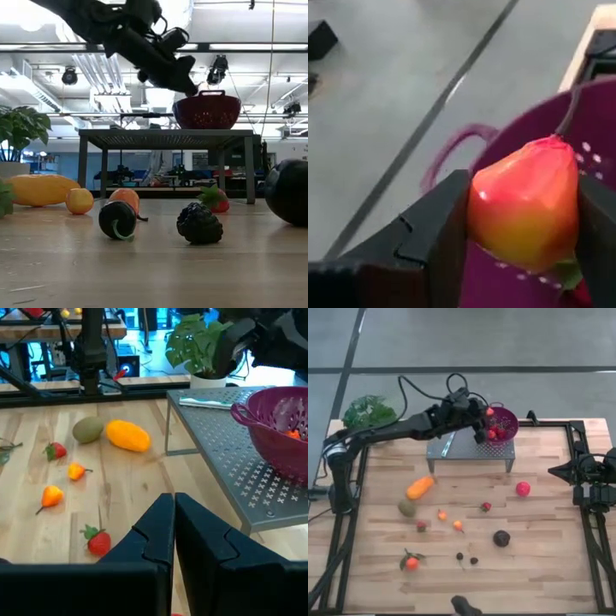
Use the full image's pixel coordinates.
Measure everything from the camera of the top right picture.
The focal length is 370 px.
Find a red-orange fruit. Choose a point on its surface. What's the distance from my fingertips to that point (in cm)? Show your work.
Where the fingertips would meet: pixel (519, 187), depth ≈ 11.0 cm
Red-orange fruit: pixel (525, 201), depth ≈ 9.0 cm
Forward = object depth - fingertip depth = 9.0 - 11.0 = -2.0 cm
Right of the fingertips ≈ 0.0 cm
Down from the fingertips ≈ 0.0 cm
Total distance = sqrt(forward^2 + right^2 + down^2) = sqrt((-2.0)^2 + 0.0^2 + 0.0^2) = 2.0 cm
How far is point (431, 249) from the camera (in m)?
0.063
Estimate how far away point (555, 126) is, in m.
0.196
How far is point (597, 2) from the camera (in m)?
2.232
